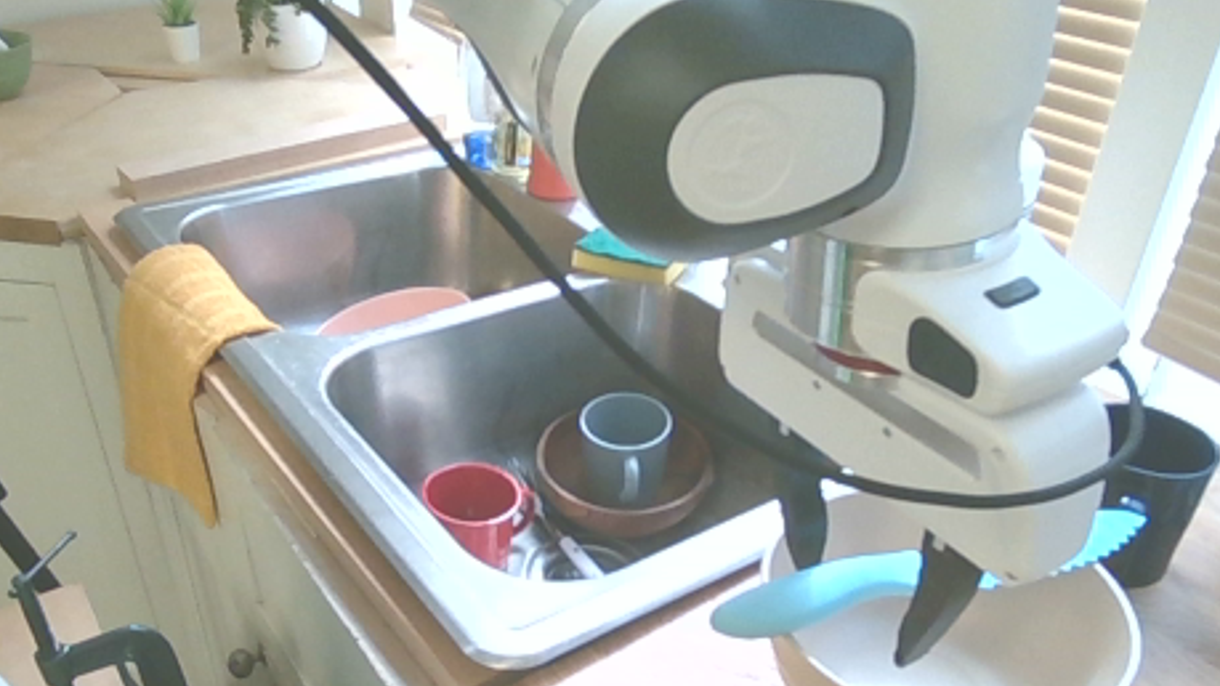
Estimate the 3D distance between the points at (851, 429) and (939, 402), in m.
0.073
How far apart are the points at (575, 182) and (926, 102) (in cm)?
11.6
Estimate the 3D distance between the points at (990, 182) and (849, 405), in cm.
11.7
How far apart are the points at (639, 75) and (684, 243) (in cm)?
5.5
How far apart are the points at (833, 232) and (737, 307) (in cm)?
12.2
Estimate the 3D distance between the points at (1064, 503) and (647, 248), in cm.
18.0
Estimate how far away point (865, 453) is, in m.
0.454
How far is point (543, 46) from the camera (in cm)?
36.2
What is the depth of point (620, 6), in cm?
32.0
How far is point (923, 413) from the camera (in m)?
0.414
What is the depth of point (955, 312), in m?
0.365
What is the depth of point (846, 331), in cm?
39.9
